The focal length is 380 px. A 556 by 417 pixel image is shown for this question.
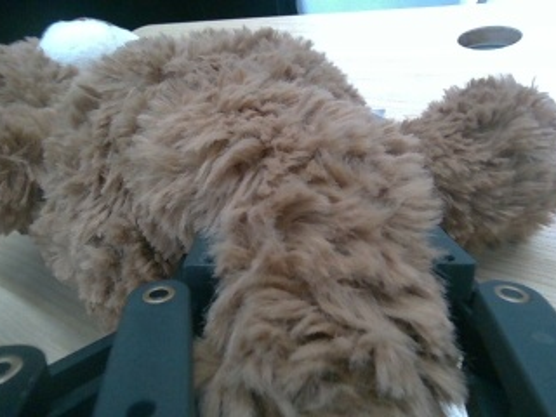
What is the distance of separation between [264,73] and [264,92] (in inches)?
0.40

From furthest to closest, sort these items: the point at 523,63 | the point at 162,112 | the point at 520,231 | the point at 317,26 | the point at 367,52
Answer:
the point at 317,26
the point at 367,52
the point at 523,63
the point at 520,231
the point at 162,112

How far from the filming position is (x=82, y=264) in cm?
10.7

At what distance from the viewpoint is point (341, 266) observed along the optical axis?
0.07 meters

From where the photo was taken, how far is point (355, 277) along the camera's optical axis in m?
0.07

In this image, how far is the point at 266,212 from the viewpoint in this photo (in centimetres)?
7.0

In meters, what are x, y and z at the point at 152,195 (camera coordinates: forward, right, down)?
(0.089, -0.030, -0.003)

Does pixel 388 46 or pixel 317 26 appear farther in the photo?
pixel 317 26

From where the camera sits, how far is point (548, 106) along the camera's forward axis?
5.33 inches

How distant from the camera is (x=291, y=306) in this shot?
0.205 ft

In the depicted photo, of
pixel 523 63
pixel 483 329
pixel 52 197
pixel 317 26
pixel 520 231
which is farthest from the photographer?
pixel 317 26

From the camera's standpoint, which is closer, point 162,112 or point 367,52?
point 162,112

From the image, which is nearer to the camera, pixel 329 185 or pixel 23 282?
pixel 329 185

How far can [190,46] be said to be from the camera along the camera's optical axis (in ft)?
0.36

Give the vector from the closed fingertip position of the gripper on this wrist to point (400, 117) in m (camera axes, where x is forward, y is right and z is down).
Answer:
(0.155, 0.078, -0.071)

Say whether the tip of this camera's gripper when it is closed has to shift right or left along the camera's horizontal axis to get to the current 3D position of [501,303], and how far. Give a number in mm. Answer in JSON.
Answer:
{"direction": "right", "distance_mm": 31}

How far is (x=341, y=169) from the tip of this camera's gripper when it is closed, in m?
0.04

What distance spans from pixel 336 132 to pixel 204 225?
3.4 cm

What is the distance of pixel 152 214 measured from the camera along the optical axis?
0.09 metres

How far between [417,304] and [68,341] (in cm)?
19.3

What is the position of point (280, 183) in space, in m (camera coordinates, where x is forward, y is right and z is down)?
(0.073, 0.001, -0.005)

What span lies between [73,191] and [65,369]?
6.6 cm

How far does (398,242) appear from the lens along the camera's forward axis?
0.07 meters

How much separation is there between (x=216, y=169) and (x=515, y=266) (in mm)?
151

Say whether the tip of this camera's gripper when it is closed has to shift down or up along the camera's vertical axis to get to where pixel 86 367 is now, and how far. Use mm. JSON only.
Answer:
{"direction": "down", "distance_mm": 20}

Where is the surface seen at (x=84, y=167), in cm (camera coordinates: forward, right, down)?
(11.0, -5.6, -1.2)

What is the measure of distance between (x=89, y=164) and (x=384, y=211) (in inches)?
3.34
